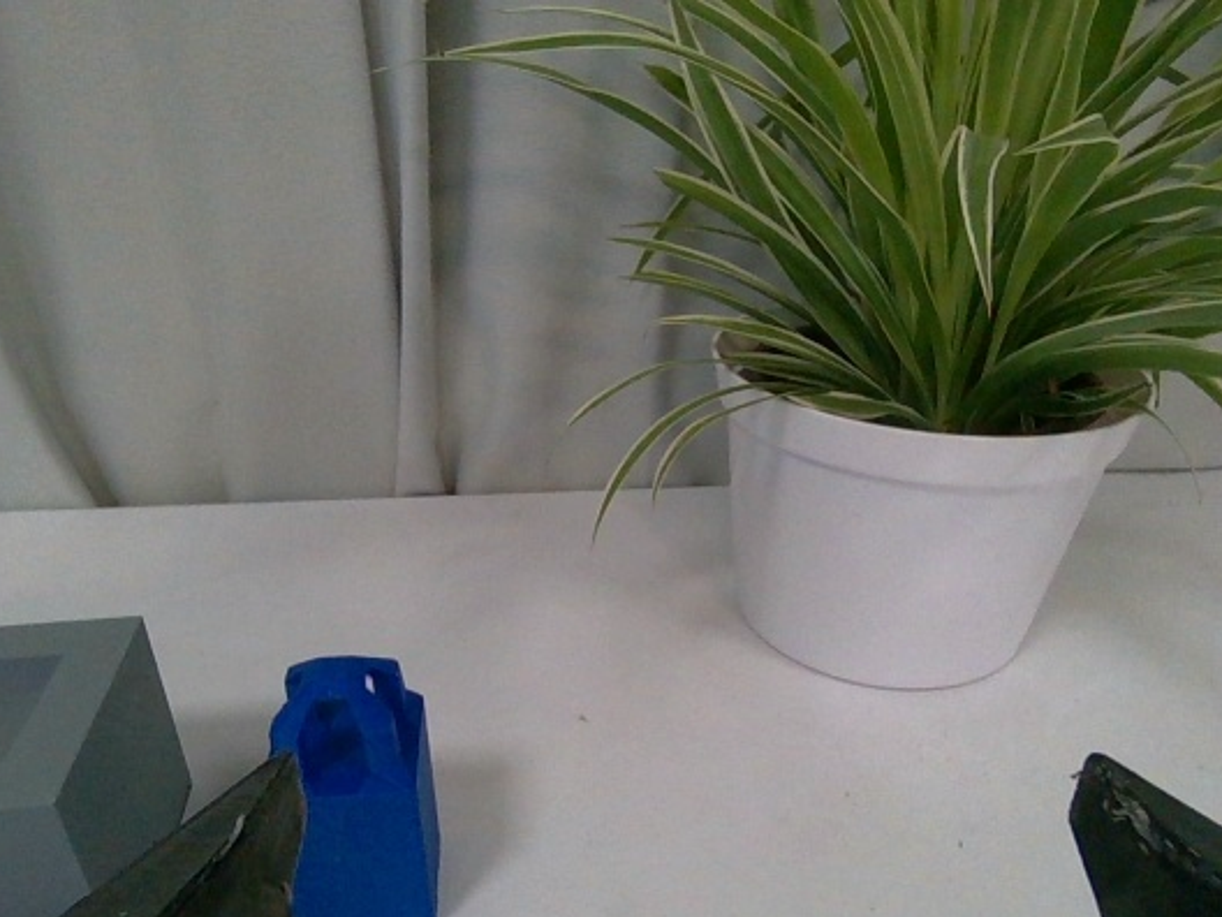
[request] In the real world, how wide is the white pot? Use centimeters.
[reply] Approx. 14.3cm.
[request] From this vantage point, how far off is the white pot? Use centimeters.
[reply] Approx. 37.4cm.
